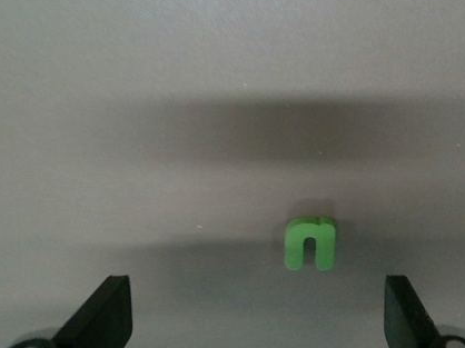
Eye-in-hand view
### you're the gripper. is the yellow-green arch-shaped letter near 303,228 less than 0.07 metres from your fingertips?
yes

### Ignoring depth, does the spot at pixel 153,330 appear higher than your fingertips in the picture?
no

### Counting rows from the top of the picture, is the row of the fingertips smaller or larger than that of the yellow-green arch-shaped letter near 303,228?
larger

